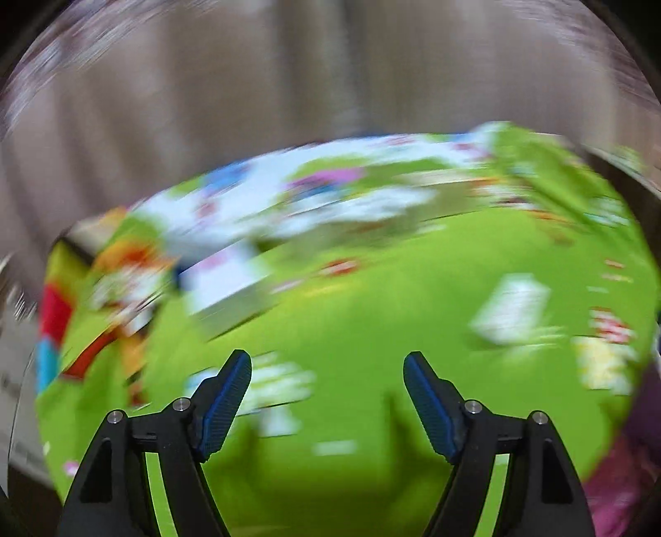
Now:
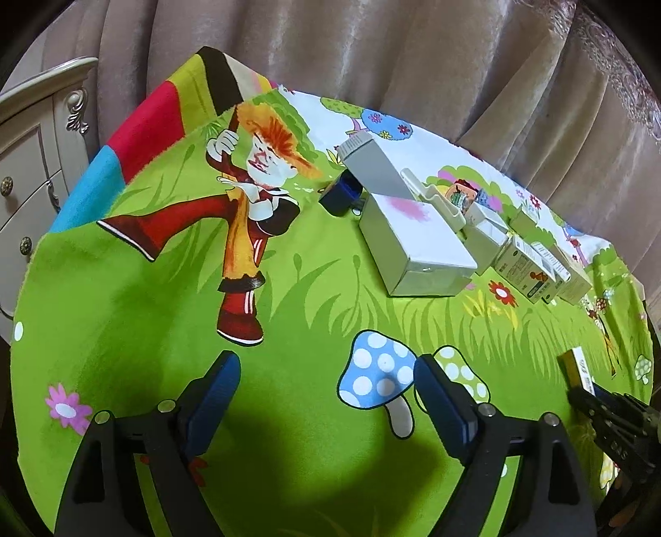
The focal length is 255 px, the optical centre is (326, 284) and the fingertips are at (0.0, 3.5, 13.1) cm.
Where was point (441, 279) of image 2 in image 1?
[237, 306]
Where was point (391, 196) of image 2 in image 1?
[205, 258]
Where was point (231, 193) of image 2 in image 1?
[108, 328]
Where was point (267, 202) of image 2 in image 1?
[140, 315]
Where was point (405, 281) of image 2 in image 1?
[210, 325]
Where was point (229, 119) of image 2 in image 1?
[95, 274]
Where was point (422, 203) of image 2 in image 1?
[227, 247]
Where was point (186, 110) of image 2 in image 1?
[68, 289]
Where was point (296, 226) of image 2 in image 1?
[159, 320]
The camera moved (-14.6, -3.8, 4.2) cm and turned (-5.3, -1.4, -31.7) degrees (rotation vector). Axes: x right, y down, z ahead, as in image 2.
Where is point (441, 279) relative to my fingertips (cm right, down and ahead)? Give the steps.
In image 1: (237, 306)
Lens distortion: small
Without the rotation = (237, 306) rotated by (5.3, 1.4, 31.7) degrees = (251, 235)
Disparity in x = 251 - 441 = -190 px
Pixels from centre = 251 - 326 = -75 px
Depth = (focal length * move right - pixels from centre * move ahead) / disparity = (255 * (-14.6) - (-75) * 4.2) / (-190) = (-3723 - (-315)) / (-190) = -3408 / (-190) = 17.9 cm
Right of the camera: about 8.7 cm
Down from the camera: about -0.4 cm
Offset = (right, down, depth) - fingertips = (8.7, -0.4, 17.9) - (0.0, 3.5, 13.1) = (8.7, -3.9, 4.8) cm
Between the fingers? no
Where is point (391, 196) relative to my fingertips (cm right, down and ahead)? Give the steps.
In image 1: (205, 258)
Lens distortion: too large to triangulate
Estimated depth: about 22.9 cm
Right of the camera: about 6.2 cm
Down from the camera: about -8.5 cm
Offset = (right, down, depth) - fingertips = (6.2, -8.5, 22.9) - (0.0, 3.5, 13.1) = (6.2, -12.0, 9.8) cm
Between the fingers? no
